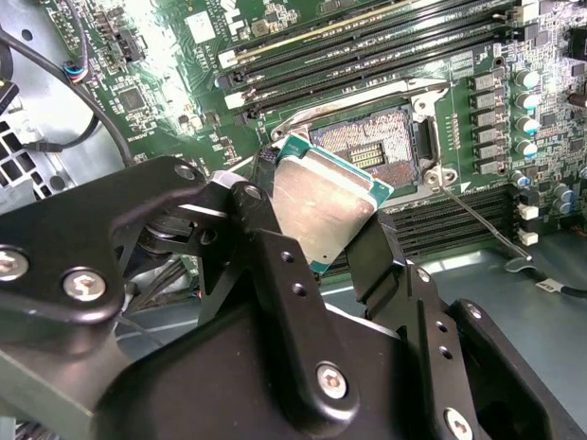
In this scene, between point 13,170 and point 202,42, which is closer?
point 202,42

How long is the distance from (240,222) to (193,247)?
0.020 metres

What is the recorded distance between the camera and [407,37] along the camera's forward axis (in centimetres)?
19.2

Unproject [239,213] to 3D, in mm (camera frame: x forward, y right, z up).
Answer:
(108, -16, 2)

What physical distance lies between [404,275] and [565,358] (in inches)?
5.11

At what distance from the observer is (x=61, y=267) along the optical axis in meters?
0.065

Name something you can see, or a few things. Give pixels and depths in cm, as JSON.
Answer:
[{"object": "small flat square silver-topped cpu", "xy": [318, 204], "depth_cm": 14.7}, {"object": "green motherboard", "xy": [161, 79], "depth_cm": 20.7}]

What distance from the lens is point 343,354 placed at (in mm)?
71

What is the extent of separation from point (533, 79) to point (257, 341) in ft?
0.679

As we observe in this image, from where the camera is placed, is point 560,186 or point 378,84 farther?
point 560,186

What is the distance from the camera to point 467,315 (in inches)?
4.35

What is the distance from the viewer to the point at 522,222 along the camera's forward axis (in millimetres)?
235

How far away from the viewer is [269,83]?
0.669ft

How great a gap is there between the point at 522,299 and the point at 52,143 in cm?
30.4

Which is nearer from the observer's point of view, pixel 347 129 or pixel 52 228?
pixel 52 228

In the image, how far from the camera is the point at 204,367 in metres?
0.065

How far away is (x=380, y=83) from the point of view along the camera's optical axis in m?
0.204

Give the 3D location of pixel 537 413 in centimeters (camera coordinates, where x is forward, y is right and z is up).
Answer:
(8.5, 5.6, -4.4)
